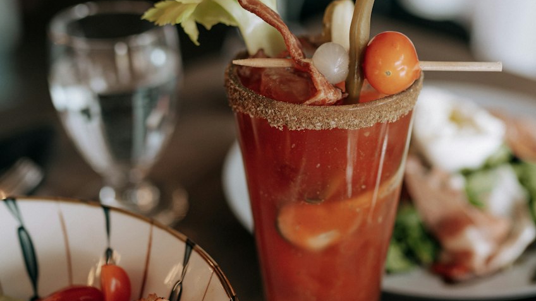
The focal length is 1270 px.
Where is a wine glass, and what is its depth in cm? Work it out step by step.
Position in the image: (119, 99)
Opposite edges: (94, 2), (151, 216)
Size in pixels = sqrt((151 - 94)^2 + (216 - 2)^2) = 221 px
Actual size: about 14.0 cm
Depth = focal length * actual size / size in pixels = 1270 * 14.0 / 221 = 80.5 cm
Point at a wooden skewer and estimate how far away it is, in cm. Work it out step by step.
Position in the image: (421, 63)
Opposite edges: (233, 61), (500, 65)
Size in pixels = sqrt((500 - 233)^2 + (65 - 61)^2) = 267 px
Actual size: about 12.1 cm
Depth = focal length * actual size / size in pixels = 1270 * 12.1 / 267 = 57.6 cm
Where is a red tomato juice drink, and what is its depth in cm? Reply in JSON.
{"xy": [322, 224], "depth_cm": 60.5}
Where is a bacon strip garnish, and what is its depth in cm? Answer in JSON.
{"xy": [263, 12], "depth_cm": 56.1}
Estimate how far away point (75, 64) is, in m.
0.791
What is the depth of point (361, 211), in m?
0.608
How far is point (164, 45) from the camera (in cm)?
82.0
